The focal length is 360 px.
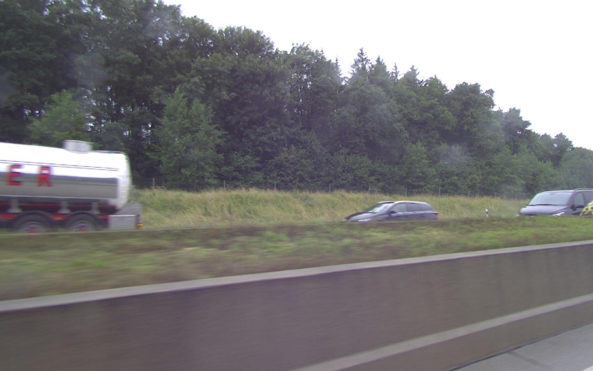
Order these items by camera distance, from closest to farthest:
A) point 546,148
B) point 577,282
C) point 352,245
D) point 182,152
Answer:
point 352,245
point 577,282
point 182,152
point 546,148

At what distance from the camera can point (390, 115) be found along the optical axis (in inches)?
2009

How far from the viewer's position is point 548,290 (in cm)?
399

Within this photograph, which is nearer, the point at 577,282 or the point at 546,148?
the point at 577,282

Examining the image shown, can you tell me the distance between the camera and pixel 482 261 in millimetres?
3602

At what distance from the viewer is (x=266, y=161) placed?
4589 cm

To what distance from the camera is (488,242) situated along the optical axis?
13.3 ft

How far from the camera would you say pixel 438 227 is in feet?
20.4

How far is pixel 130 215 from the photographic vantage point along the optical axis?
43.6ft

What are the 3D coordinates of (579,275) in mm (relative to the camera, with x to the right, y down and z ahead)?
(3633, 1115, 4551)

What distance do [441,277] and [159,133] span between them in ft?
123

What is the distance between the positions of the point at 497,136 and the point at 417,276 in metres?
68.1

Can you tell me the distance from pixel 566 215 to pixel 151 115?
39679mm

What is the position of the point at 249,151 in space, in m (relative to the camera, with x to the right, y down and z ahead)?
(-5.54, -3.80, 43.03)

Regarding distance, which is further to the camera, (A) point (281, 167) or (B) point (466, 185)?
(B) point (466, 185)

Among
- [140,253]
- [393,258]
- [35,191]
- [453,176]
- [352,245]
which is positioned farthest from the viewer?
[453,176]

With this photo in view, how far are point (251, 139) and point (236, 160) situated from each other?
3.94 m

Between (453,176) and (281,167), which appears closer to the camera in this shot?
(281,167)

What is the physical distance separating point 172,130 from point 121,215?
83.0 ft

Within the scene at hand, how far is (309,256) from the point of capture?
326 cm

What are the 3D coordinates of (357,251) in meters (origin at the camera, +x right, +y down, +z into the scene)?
(0.58, 0.61, 3.46)

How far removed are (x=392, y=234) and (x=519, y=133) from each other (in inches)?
3302

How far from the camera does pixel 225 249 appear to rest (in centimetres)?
375
